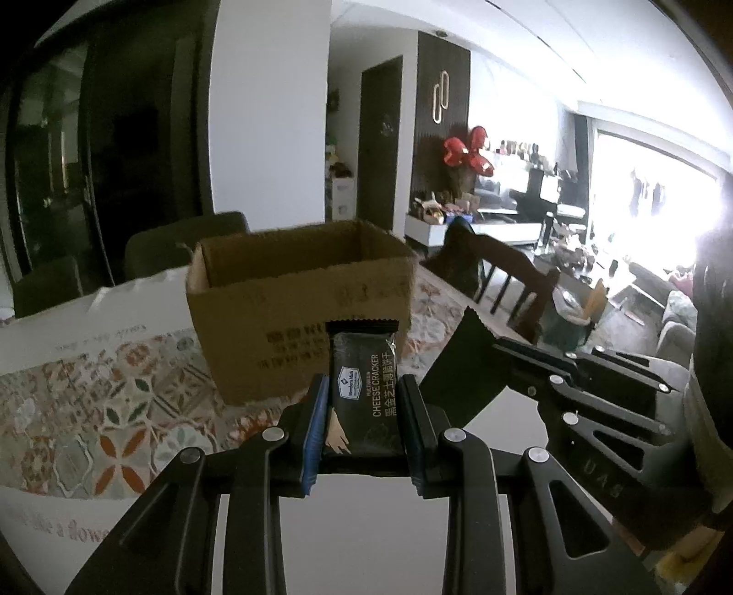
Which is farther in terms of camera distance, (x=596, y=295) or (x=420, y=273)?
(x=596, y=295)

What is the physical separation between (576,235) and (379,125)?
2.348m

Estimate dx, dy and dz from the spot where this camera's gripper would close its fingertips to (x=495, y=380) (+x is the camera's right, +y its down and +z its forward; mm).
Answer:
(73, 4, 11)

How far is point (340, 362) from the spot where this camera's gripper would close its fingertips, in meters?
0.015

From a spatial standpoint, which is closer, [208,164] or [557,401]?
[557,401]

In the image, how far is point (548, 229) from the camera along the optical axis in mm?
3106

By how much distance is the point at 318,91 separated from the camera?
109.2cm

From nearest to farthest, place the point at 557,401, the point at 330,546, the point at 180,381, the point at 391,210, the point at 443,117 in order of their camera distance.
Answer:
the point at 557,401
the point at 330,546
the point at 180,381
the point at 443,117
the point at 391,210

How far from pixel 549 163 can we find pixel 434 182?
210.8cm

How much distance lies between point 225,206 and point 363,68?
2.900 m

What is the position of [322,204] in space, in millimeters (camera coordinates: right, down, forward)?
(-220, -581, 1450)

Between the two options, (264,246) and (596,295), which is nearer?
(264,246)

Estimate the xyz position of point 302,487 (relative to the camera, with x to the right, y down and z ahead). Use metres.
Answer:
(-0.017, 0.049, 0.066)

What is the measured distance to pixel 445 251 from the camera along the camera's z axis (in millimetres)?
760

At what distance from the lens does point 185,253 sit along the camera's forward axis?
61.9 centimetres

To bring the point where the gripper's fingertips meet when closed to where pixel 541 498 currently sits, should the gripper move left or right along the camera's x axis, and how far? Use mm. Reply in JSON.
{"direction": "right", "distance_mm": 46}

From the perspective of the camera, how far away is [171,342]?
37.1 centimetres

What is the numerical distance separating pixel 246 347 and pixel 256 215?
1.259 metres

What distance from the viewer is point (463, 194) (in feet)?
8.268

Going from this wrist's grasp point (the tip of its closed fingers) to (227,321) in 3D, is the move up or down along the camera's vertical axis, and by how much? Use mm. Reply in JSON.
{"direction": "up", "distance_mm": 25}

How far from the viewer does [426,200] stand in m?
2.520

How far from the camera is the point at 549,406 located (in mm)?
99

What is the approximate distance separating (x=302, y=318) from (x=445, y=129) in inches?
109.26

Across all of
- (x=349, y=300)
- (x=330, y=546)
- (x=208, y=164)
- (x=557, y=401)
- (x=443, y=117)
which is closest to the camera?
(x=557, y=401)

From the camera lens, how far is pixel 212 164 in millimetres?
1071

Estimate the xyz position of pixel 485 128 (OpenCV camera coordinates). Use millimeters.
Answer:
(1322, -1971, 2362)

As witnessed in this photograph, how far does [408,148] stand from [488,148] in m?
0.976
